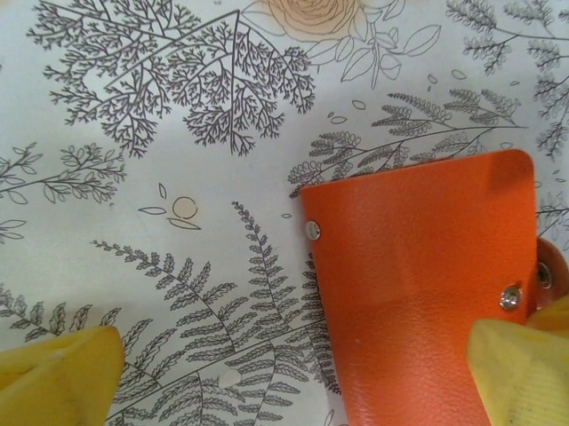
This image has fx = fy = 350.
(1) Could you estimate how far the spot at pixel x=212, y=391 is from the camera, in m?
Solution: 0.113
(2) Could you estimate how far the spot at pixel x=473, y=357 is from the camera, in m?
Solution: 0.091
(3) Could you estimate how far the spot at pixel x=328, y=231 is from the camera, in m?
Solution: 0.112
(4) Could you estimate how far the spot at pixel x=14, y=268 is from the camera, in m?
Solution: 0.097
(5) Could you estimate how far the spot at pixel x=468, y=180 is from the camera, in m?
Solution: 0.112
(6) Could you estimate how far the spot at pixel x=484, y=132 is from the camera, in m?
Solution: 0.143
